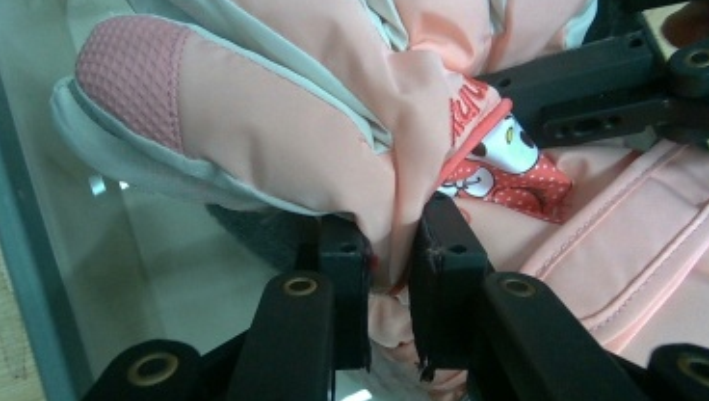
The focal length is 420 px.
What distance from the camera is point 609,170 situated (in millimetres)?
96

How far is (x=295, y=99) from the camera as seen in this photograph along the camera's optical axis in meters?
0.070

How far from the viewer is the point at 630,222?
0.087 m

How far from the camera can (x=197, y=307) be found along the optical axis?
0.534 feet

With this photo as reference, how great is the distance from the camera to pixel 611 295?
0.081 m

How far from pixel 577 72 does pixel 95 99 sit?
90 millimetres

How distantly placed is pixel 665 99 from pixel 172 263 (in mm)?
162

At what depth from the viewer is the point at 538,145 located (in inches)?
3.88

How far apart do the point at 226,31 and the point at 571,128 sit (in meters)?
0.073

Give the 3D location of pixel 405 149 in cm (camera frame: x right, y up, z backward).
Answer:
(0.9, 0.9, -7.6)

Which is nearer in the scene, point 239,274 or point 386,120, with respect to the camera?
point 386,120

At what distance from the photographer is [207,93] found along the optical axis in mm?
68

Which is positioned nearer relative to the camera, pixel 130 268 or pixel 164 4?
pixel 164 4

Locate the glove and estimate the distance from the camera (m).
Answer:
(303,101), 0.070 m

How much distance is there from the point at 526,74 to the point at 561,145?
0.019 metres

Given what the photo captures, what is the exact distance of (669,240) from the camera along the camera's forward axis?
8.5 cm

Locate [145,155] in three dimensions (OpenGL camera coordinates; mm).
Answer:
(-38, 8, -74)

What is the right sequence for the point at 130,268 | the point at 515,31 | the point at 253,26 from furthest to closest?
the point at 130,268, the point at 515,31, the point at 253,26
